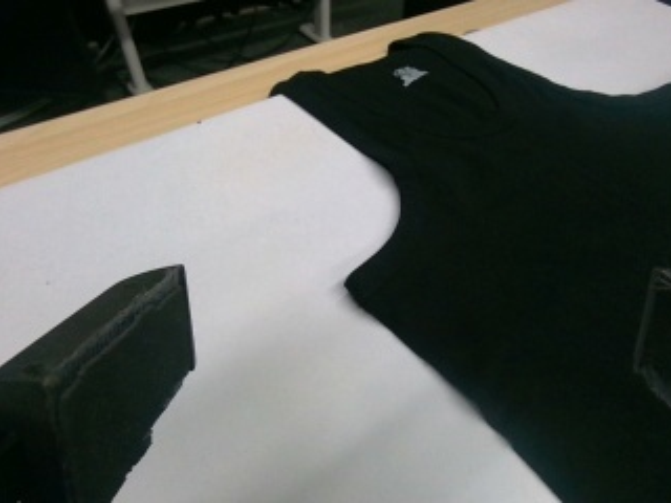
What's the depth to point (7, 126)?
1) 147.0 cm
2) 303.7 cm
1) 147.0 cm
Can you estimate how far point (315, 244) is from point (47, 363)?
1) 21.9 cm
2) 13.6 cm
1) 21.9 cm
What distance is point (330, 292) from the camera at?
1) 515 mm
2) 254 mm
2) 254 mm
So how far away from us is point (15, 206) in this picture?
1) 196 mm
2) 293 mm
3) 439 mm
2) 293 mm
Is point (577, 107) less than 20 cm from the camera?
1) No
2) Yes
1) No
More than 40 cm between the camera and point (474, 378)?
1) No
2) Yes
1) No
